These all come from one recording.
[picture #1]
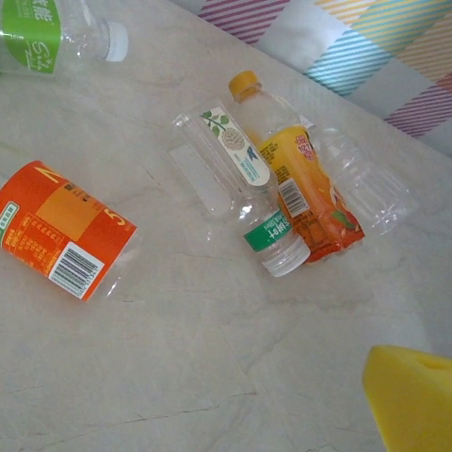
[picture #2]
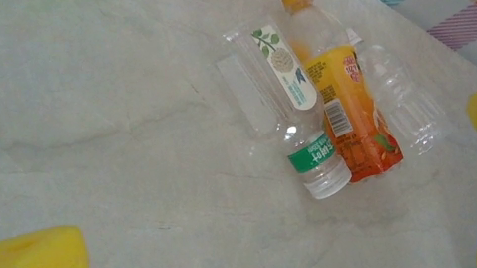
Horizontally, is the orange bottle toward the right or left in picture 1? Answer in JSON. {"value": "left"}
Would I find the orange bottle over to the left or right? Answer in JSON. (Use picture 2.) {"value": "right"}
